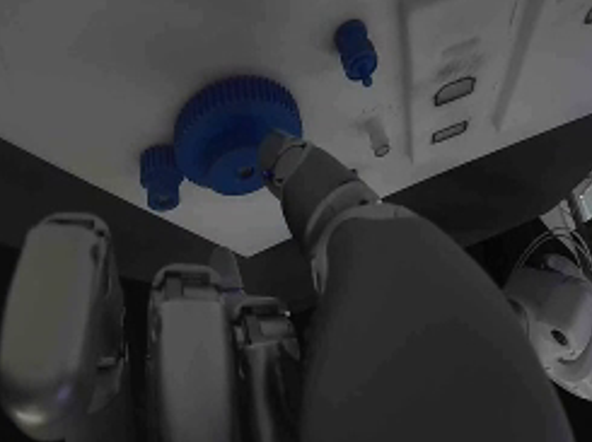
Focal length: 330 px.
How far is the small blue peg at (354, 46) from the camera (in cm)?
10.8
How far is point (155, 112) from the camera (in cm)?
12.1
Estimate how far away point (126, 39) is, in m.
0.088
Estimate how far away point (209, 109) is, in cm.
11.9
